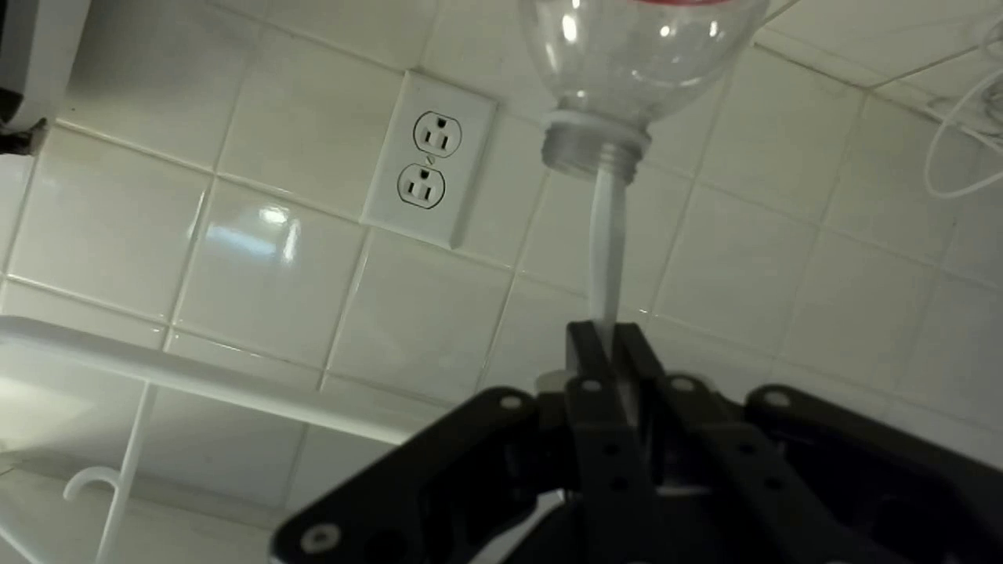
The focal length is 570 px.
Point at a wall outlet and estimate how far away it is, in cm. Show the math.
Position in the image: (440, 120)
Edge pixels: (407, 236), (453, 86)
Size in the image = √((453 - 407)² + (236 - 86)²) = 157 px
Actual size ≈ 11.2 cm
Distance = focal length × actual size / size in the image = 570 × 11.2 / 157 = 40.7 cm
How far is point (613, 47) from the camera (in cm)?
14.6
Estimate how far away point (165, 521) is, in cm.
39.1
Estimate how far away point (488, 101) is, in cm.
41.3
